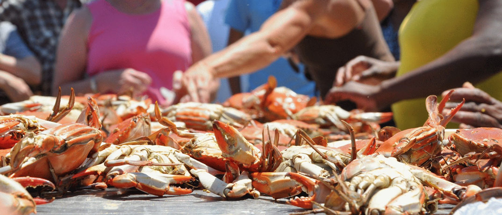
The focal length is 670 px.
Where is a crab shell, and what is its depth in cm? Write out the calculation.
Pixel: (54, 150)
Opposite edges: (11, 166), (100, 134)
Apparent span = √((100 - 11)² + (166 - 134)²) = 95 px
Actual span ≈ 13.0 cm
Depth = focal length · actual span / apparent span = 670 · 13.0 / 95 = 91.7 cm
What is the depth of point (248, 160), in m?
0.95
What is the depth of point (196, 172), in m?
0.98
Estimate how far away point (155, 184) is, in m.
0.94
